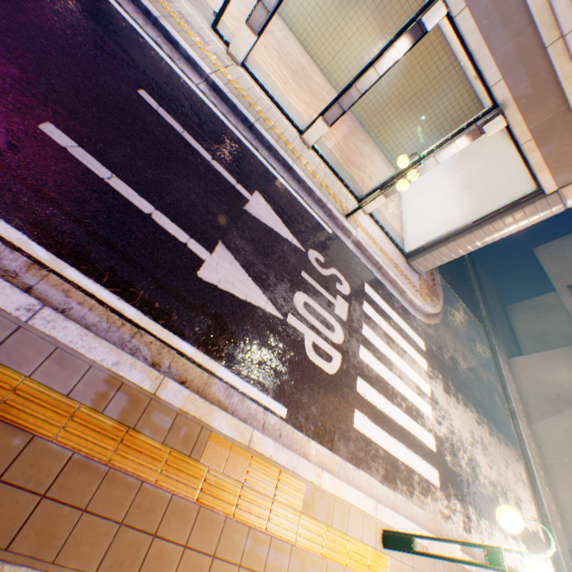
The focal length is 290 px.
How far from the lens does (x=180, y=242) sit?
4.45 m

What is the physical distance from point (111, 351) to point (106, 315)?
520 mm

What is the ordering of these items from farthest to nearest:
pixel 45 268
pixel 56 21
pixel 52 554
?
pixel 56 21 → pixel 45 268 → pixel 52 554

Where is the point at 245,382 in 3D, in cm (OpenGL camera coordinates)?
(-60, -143, -422)

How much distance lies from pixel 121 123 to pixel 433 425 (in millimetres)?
9526

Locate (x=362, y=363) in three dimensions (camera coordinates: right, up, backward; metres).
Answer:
(1.73, -1.75, -6.49)

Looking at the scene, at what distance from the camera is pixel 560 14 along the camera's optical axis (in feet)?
18.7

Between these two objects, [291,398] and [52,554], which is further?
[291,398]

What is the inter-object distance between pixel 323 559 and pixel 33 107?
6.98 metres

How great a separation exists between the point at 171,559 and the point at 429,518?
5.55m

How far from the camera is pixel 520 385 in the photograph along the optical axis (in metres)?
14.5

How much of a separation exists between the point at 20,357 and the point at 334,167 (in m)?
9.47

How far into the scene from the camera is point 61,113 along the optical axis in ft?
13.0

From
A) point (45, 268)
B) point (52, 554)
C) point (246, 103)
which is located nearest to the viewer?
point (52, 554)

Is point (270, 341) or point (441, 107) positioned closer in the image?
point (270, 341)

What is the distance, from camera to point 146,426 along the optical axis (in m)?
2.97

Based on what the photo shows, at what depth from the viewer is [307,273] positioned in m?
6.47

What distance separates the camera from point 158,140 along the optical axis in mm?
5008

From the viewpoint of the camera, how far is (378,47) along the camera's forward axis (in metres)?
12.4

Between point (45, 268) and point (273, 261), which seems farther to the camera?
point (273, 261)

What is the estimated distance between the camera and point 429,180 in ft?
43.7

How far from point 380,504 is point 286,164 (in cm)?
760

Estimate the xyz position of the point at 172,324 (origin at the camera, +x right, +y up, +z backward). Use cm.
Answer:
(-151, -52, -383)
